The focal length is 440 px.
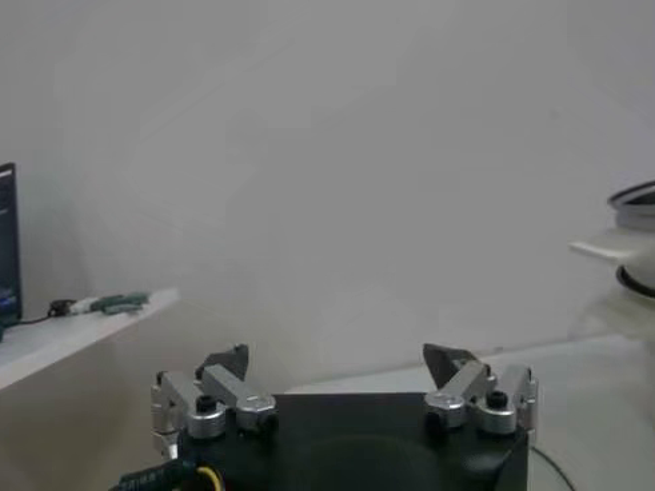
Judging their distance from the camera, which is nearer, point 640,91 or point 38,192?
point 640,91

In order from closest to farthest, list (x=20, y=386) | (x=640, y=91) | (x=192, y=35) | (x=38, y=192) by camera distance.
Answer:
1. (x=640, y=91)
2. (x=192, y=35)
3. (x=38, y=192)
4. (x=20, y=386)

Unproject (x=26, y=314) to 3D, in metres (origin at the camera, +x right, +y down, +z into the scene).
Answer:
(-0.546, 0.124, 0.768)

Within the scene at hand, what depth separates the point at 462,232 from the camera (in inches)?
25.58

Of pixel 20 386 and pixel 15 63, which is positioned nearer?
pixel 15 63

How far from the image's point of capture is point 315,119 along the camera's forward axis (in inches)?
25.95

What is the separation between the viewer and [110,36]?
69.0cm

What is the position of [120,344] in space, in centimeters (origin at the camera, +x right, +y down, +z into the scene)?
(-36.4, 17.5, 75.6)

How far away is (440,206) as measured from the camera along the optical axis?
0.649 m

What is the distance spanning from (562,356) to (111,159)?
736 mm

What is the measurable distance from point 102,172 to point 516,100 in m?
0.649

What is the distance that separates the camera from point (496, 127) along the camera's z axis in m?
0.625

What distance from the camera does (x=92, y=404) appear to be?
30.84 inches

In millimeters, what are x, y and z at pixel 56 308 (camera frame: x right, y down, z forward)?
(-383, 89, 603)

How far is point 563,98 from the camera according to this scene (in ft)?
1.998

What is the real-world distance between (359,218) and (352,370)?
9.51 inches

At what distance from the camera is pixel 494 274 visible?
65.0 centimetres

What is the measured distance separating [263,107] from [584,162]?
46.3 cm

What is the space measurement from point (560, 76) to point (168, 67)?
1.874 ft

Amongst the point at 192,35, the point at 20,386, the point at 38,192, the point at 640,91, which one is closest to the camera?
the point at 640,91

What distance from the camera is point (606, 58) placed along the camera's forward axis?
59.5 cm

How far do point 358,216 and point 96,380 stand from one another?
556 millimetres

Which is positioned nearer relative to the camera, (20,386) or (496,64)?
(496,64)
